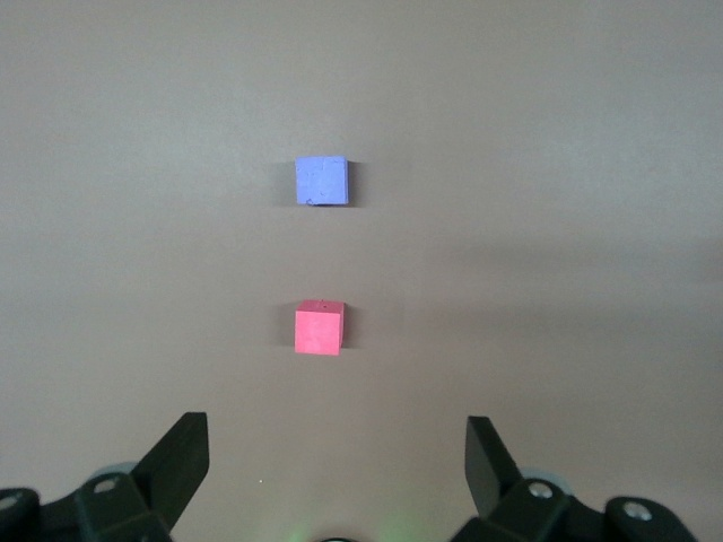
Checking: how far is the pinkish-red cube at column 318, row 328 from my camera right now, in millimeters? 585 mm
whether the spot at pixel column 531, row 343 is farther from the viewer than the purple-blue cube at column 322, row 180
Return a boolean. true
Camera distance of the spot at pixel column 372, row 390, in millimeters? 660 mm
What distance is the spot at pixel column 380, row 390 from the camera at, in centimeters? 66.0 cm
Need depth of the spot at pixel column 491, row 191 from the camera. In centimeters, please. 60.2 cm
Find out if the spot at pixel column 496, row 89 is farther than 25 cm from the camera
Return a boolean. true
